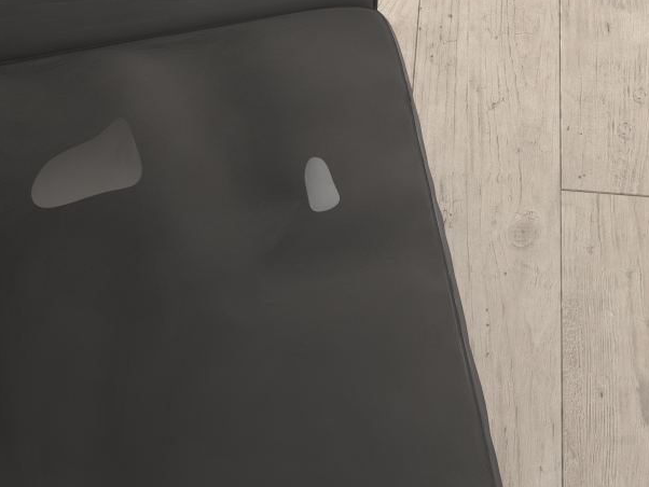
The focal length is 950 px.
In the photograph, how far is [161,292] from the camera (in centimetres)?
98

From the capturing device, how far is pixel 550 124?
1596mm

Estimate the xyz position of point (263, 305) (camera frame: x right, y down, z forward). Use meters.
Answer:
(-0.06, 0.06, 0.97)

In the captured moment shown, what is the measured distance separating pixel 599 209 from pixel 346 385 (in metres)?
0.76

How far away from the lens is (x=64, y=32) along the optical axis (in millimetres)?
1121

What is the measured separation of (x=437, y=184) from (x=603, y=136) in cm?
30

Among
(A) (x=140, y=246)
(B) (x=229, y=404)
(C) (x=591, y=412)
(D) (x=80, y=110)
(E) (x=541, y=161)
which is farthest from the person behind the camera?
(E) (x=541, y=161)

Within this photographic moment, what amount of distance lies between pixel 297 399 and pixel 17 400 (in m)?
0.27

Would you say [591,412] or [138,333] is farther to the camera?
[591,412]

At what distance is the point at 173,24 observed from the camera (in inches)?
44.7

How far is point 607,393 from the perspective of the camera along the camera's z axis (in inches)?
56.8

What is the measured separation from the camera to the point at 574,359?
1.46 meters

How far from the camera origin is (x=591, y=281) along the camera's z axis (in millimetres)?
1501

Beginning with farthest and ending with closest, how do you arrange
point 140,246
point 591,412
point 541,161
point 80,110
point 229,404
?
1. point 541,161
2. point 591,412
3. point 80,110
4. point 140,246
5. point 229,404

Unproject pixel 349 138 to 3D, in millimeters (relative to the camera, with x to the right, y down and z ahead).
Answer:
(27, -113, 1026)

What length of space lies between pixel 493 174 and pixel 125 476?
0.85 m

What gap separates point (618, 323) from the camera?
1.48 meters

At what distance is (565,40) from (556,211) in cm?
33

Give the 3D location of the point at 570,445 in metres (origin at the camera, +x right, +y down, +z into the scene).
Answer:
(0.36, 0.29, 1.42)

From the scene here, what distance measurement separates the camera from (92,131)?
105cm

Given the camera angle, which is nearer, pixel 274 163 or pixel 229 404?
pixel 229 404

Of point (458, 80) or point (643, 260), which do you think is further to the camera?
point (458, 80)

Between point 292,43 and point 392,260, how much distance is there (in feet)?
0.93
